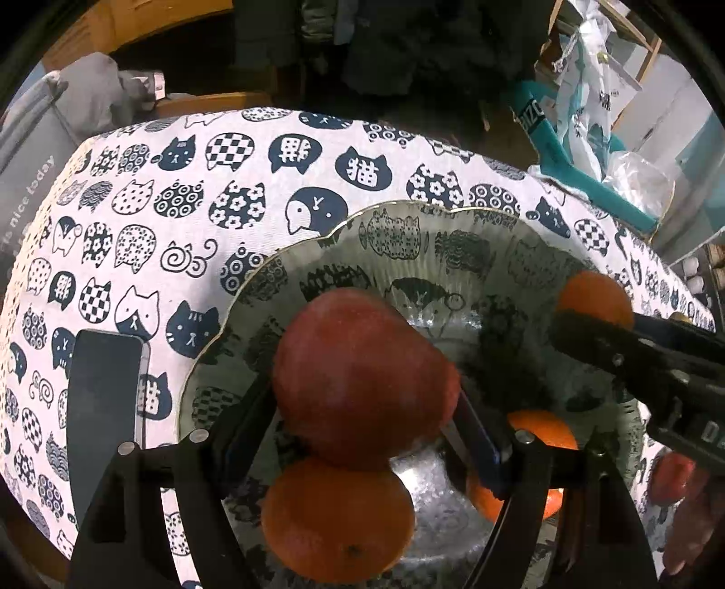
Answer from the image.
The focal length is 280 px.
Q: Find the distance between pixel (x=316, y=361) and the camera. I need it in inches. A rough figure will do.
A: Approx. 3 in
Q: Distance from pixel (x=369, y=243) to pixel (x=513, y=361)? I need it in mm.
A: Approx. 119 mm
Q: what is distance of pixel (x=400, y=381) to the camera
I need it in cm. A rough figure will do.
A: Approx. 8 cm
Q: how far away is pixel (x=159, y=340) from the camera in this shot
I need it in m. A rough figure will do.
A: Approx. 0.14 m
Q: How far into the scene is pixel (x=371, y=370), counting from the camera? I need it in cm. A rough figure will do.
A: Approx. 8 cm
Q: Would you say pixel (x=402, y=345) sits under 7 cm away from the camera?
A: Nope
